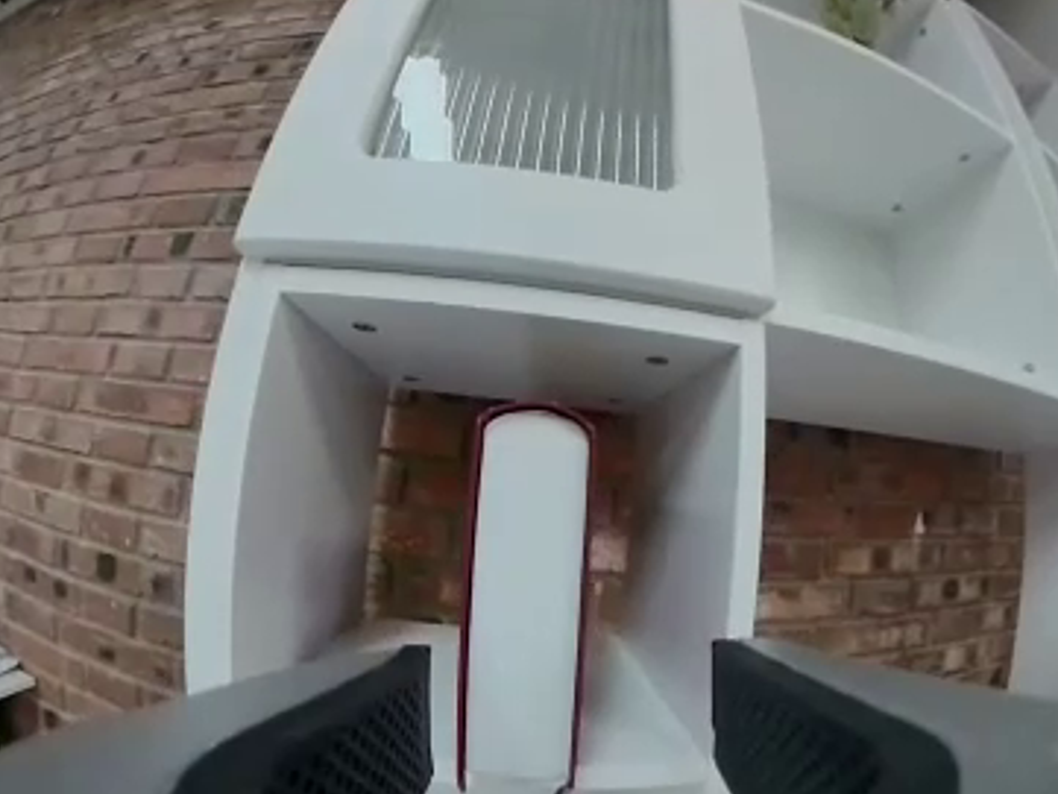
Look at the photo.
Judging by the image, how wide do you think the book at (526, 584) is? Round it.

5 cm

